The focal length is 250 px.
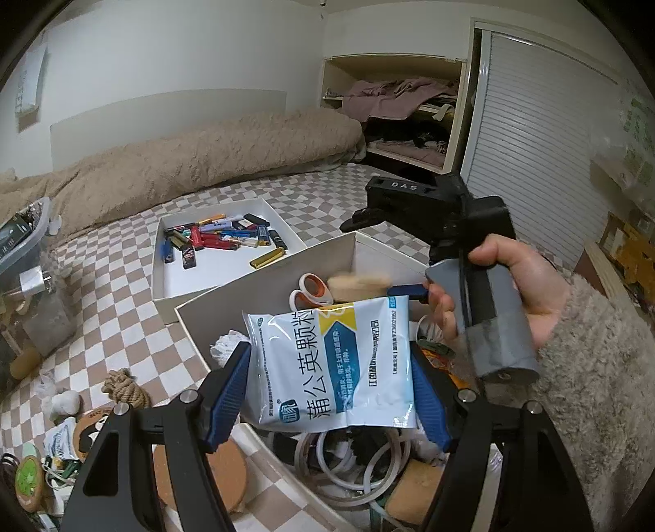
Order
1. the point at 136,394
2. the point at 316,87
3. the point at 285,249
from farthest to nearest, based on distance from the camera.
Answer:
the point at 316,87 > the point at 285,249 > the point at 136,394

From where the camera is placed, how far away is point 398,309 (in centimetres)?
11.5

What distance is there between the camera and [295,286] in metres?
0.320

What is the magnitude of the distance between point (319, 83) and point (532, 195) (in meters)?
1.221

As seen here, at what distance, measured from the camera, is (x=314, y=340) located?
0.374 feet

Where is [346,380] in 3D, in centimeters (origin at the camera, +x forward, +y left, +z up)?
(10.9, -0.9, -4.5)

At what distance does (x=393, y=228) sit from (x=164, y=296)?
548 mm

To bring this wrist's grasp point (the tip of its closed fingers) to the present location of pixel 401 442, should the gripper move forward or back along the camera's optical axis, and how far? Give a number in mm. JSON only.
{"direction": "forward", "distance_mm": 48}

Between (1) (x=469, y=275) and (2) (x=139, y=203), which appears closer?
(1) (x=469, y=275)

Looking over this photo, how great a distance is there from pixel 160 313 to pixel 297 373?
0.305m

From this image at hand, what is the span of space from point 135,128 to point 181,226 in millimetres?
649

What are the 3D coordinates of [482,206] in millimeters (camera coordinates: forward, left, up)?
(152, -114, 55)

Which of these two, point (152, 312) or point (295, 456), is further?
point (152, 312)

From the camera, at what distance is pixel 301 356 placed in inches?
4.40

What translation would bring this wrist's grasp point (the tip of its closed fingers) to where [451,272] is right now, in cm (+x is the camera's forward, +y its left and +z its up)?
(4.7, -9.7, 4.2)

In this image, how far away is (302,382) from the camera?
108 mm

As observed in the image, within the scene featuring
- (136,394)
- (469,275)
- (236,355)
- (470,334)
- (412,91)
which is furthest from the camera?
(412,91)

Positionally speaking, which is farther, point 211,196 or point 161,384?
point 211,196

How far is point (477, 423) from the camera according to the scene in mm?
58

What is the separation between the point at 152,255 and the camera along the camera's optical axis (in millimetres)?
453

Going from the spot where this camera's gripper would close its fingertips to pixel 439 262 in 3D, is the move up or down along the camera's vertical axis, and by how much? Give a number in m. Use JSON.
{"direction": "up", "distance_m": 0.051}

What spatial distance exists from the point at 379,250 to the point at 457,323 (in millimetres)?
202

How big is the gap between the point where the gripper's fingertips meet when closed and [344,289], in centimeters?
22.3

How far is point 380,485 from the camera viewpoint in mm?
141

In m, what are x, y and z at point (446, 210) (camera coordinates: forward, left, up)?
(0.178, -0.096, 0.056)

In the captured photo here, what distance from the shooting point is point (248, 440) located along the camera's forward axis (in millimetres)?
216

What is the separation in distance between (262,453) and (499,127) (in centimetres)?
113.4
